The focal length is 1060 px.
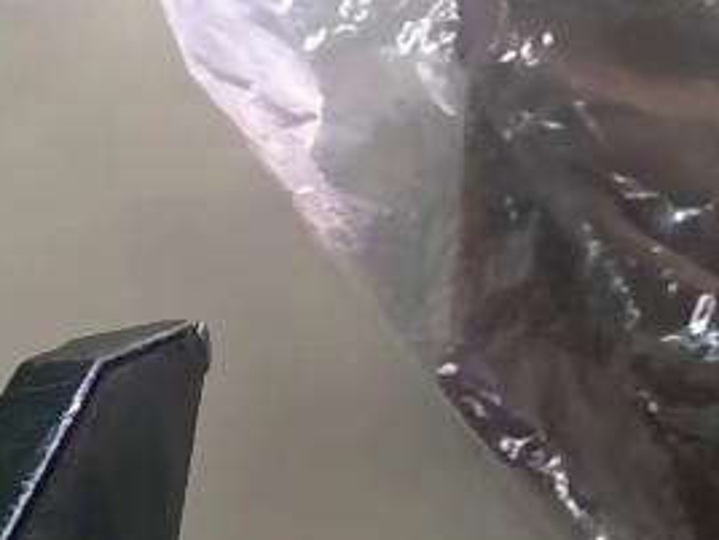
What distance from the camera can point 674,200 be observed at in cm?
11.1

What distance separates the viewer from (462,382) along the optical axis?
12.5cm

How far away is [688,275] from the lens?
0.11m

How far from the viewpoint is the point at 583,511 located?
0.362 feet

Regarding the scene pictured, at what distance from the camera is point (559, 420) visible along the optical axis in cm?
11.4

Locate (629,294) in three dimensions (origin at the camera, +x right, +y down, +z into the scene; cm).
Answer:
(2.8, 0.3, 10.8)

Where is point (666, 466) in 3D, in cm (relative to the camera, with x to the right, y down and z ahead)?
(3.1, 2.0, 10.4)

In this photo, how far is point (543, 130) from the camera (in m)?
0.12

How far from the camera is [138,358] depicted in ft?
0.28

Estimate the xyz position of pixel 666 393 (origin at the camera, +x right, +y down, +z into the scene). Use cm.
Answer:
(3.1, 1.3, 10.5)

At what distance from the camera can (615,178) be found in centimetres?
11.4

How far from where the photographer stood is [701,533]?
10.2 centimetres
